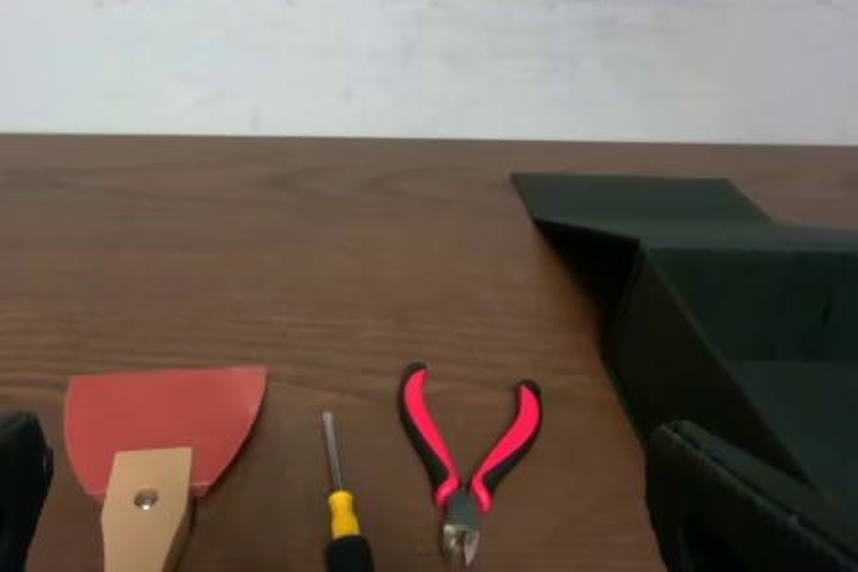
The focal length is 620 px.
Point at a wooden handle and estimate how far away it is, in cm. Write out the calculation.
Position in the image: (146, 504)
Opposite edges: (103, 509), (190, 509)
Size in the image = 190 - 103 = 87 px
Physical size ~ 3.5 cm
Distance = focal length * physical size / size in the image = 620 * 3.5 / 87 = 24.9 cm
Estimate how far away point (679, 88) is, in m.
0.643
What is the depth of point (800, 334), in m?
0.347
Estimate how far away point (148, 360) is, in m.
0.348
